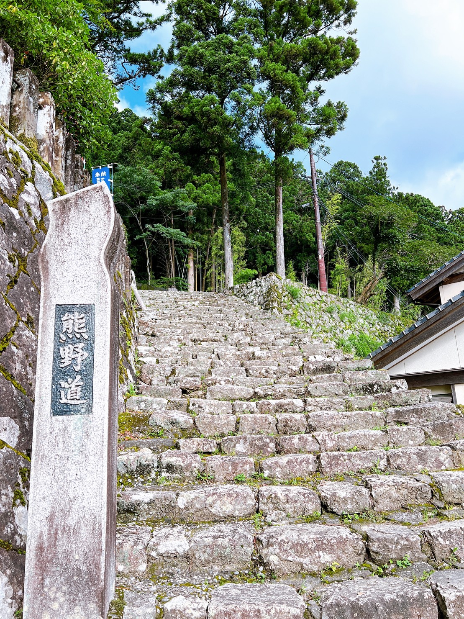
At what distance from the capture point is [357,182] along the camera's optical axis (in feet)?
94.5

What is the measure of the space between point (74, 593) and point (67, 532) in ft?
0.95

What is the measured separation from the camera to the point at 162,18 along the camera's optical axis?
17141 millimetres

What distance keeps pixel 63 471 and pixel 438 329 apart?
599cm

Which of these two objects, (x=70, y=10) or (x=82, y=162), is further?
(x=82, y=162)

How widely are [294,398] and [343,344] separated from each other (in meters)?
8.02

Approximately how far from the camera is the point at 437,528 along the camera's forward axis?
8.43 feet

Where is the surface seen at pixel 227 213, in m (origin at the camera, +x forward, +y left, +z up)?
(16.66, 0.20, 4.08)

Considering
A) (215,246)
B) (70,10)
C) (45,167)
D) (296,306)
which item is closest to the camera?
(45,167)

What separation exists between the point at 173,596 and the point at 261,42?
18730 millimetres

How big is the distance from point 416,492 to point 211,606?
5.66ft

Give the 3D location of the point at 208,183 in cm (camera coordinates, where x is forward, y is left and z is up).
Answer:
(2033, 121, 649)

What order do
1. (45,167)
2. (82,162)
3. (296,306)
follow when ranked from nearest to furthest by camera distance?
(45,167) < (82,162) < (296,306)

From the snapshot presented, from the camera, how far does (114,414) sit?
2.34m

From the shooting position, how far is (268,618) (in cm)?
206

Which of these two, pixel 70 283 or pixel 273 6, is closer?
pixel 70 283

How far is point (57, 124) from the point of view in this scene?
5.05 metres

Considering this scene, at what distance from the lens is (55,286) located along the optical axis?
236cm

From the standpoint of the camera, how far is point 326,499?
9.36 feet

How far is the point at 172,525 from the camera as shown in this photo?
2.71 m

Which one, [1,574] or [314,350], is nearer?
[1,574]

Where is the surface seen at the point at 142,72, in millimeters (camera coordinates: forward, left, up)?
(18625, 4223, 11221)

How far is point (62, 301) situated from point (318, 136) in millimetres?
16085
